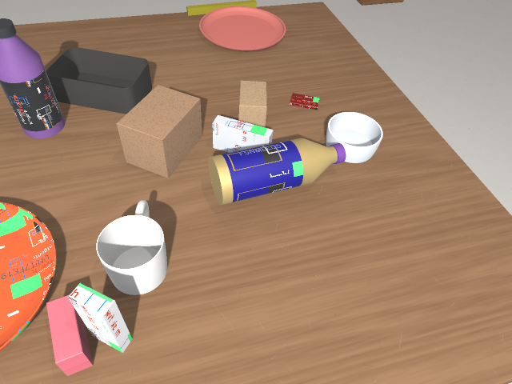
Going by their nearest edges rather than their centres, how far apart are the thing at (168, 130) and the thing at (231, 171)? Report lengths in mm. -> 56
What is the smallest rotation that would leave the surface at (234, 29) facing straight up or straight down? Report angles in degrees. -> 0
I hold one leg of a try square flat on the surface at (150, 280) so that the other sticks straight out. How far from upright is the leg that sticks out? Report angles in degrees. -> 87
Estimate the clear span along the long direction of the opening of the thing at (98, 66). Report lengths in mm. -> 150
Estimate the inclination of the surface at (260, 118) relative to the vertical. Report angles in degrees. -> 0
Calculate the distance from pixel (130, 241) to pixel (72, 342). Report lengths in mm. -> 141
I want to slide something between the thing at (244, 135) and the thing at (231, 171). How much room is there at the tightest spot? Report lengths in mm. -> 8
